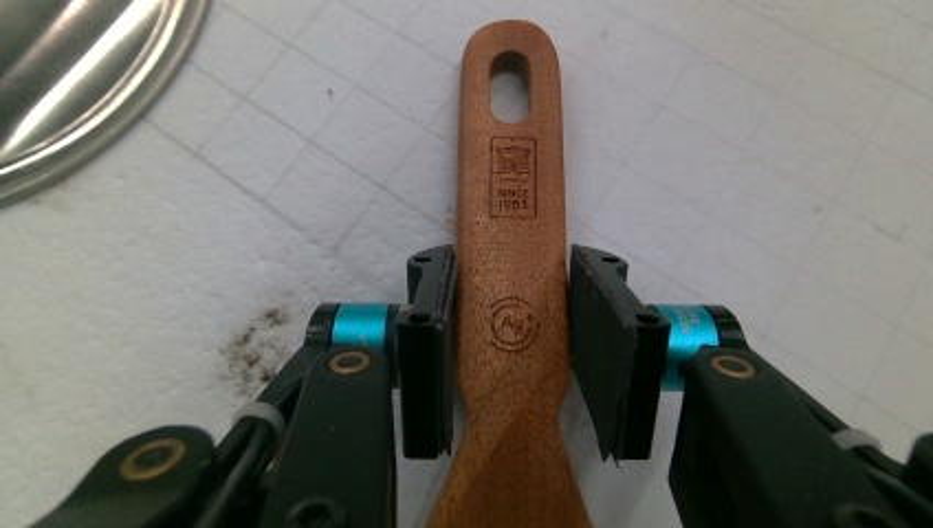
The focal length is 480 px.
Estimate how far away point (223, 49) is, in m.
0.135
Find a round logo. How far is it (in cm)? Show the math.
Pixel: (513, 324)
Edge pixels: (514, 298), (514, 350)
Size in the image = 350 − 298 = 52 px
Real size ≈ 1.0 cm
Depth = focal length × real size ÷ size in the image = 480 × 1.0 ÷ 52 = 9.2 cm
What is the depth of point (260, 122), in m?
0.129
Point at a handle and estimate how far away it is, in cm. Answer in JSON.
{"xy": [509, 489], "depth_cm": 8.1}
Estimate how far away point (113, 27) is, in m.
0.133
